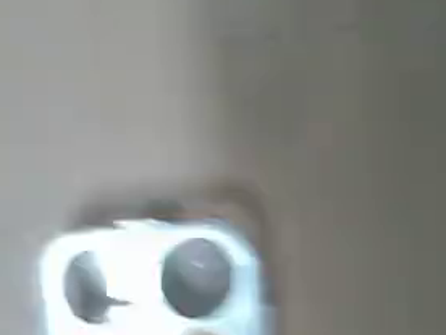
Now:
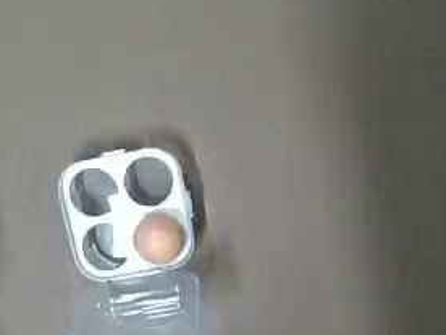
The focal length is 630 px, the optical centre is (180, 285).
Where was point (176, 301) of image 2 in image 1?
out of view
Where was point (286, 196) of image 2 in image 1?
[421, 323]
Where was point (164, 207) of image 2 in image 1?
[219, 326]
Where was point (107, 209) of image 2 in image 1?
[119, 315]
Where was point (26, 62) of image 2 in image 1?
[5, 50]
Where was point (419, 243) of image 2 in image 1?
out of view
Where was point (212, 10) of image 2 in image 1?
out of view
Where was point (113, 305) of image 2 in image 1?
out of view
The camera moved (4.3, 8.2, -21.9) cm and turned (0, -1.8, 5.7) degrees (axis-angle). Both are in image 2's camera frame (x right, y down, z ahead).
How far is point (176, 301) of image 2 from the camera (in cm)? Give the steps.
In image 1: out of view, so can't triangulate
Estimated depth: about 51.2 cm
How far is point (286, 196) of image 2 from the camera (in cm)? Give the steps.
In image 1: (421, 323)
Lens distortion: small
With the camera's turn undone = (421, 323) rotated by (0, 1.8, -5.7) degrees = (447, 298)
Parallax in x = 447 - 286 = 161 px
Pixels from centre = 447 - 180 = 267 px
Depth = (focal length * move right - pixels from centre * move ahead) / parallax = (630 * 4.3 - 267 * (-21.9)) / 161 = (2709 - (-5847.3)) / 161 = 8556.3 / 161 = 53.1 cm
